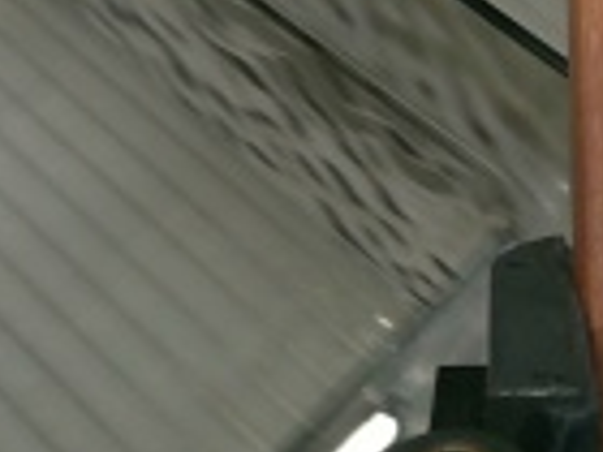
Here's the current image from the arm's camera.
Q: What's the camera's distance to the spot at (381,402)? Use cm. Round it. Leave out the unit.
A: 21
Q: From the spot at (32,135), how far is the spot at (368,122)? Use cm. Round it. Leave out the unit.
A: 9
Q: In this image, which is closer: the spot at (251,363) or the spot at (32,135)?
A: spot at (251,363)
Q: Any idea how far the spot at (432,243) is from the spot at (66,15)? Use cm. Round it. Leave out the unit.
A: 13
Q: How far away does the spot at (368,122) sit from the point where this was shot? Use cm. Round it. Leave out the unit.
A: 23
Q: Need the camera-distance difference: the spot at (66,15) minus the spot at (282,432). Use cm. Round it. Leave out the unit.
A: 7
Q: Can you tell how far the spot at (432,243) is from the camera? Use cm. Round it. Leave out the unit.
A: 23
